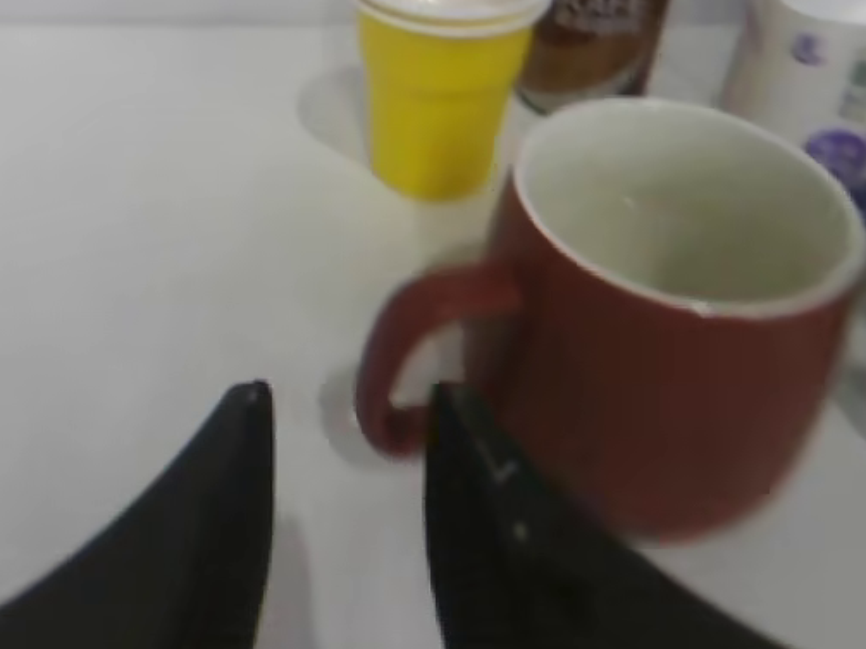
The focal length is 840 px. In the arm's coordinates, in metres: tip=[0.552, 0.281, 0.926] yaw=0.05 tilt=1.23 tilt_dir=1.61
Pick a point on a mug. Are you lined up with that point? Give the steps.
Mug: at (665, 317)
Spot straight below the gripper: below the picture
Error right in the picture ≈ 0.069 m
Error up in the picture ≈ 0.055 m
Picture right, in the arm's axes = (cos(yaw), sin(yaw)) = (cos(0.05), sin(0.05)) = (0.999, 0.050)
Picture up, in the arm's axes = (-sin(yaw), cos(yaw)) = (-0.050, 0.999)
Move = error right * picture right + error up * picture up = 0.069 * (0.999, 0.050) + 0.055 * (-0.050, 0.999) = (0.066, 0.058) m
New position = tip + move = (0.552, 0.281) + (0.066, 0.058) = (0.618, 0.339) m
Distance to move = sqrt(0.066^2 + 0.058^2) = 0.088 m
Lined up (within 0.02 m)? 0.088 >= 0.02, so no
